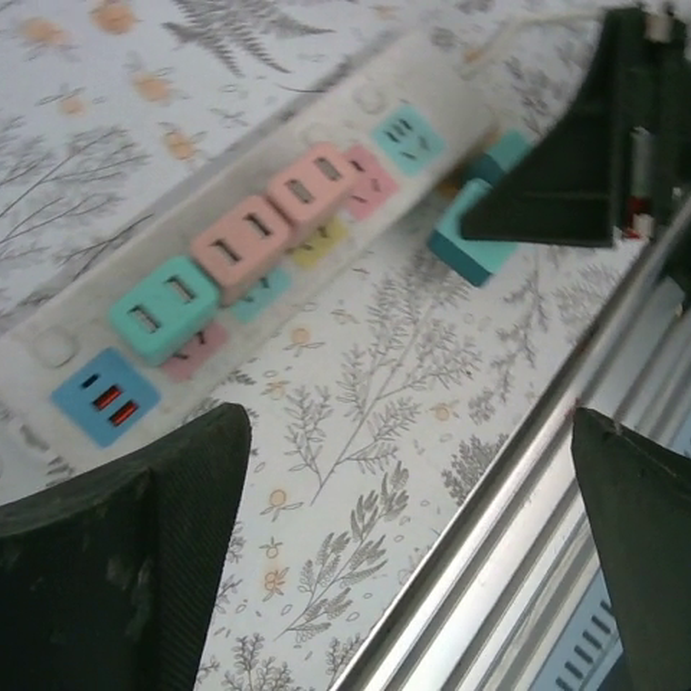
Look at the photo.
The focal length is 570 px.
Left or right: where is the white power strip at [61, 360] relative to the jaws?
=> left
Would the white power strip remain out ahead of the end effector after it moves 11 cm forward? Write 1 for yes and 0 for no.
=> 0
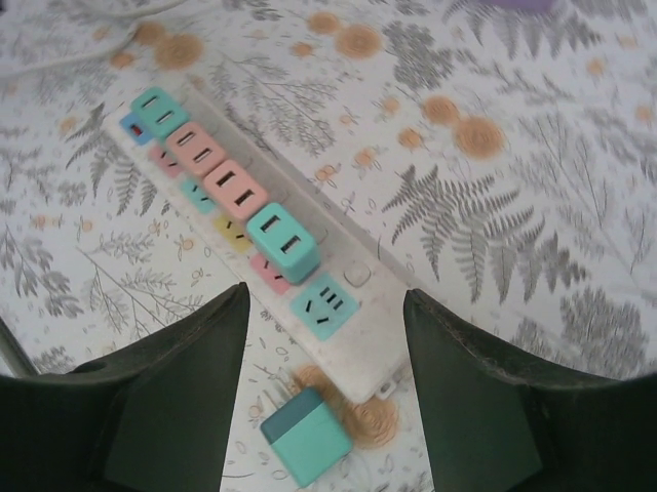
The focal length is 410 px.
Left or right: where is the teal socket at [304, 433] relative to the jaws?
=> left
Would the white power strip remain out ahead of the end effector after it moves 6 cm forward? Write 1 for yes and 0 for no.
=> 0
